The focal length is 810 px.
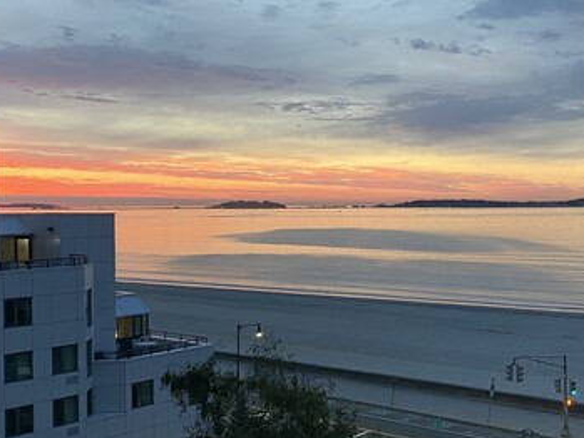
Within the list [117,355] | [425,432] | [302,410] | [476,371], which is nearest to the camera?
[302,410]

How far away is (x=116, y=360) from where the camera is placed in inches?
1399

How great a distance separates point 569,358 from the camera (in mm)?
72665

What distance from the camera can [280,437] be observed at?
19910 millimetres

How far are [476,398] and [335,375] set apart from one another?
42.9 ft

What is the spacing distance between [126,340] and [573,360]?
151ft

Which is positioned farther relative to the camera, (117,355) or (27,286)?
(117,355)

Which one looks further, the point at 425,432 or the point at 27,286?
the point at 425,432

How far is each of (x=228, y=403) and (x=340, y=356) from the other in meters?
55.0

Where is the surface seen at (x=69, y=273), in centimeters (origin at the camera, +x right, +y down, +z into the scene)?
(-859, 211, 3294)

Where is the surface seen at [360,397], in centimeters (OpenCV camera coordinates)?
(479, 1234, 5609)

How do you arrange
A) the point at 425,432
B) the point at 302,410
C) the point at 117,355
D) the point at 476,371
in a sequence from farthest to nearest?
1. the point at 476,371
2. the point at 425,432
3. the point at 117,355
4. the point at 302,410

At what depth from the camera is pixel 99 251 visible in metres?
38.1

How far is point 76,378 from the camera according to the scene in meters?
33.2

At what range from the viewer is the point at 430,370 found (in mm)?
69292

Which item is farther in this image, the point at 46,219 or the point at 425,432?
the point at 425,432

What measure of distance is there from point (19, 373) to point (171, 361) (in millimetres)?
6775

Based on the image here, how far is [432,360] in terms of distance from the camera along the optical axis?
243 ft

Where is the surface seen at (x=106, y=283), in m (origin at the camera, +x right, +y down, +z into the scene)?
(-8.35, 2.92, 38.22)

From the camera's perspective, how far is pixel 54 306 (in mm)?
32550

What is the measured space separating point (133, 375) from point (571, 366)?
45846 millimetres

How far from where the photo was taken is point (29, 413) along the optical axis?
32079 millimetres

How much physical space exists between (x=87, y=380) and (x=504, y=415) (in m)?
26.9
